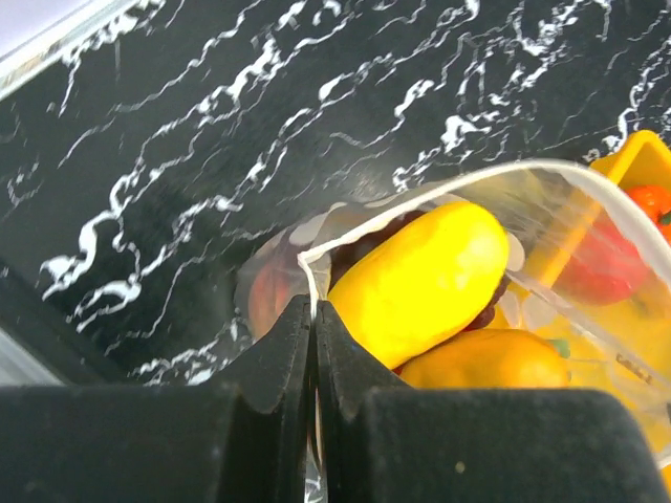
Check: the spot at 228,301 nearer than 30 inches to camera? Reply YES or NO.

YES

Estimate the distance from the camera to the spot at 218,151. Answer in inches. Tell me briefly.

14 inches.

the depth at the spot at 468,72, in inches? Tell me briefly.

Estimated at 18 inches.

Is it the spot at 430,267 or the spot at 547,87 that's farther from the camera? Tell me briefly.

The spot at 547,87 lies farther out.

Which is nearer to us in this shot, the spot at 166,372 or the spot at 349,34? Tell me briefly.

That would be the spot at 166,372.

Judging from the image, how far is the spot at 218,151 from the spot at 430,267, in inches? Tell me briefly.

Around 9 inches, point to point.

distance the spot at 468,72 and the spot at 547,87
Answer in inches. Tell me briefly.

It's about 4 inches.

